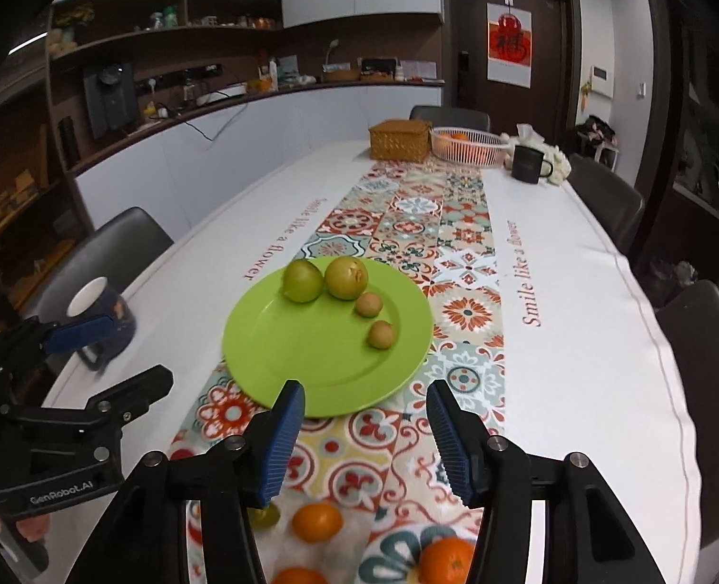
pixel of the green plate:
<313, 361>
distance from camera to pixel <269, 280>:
35 cm.
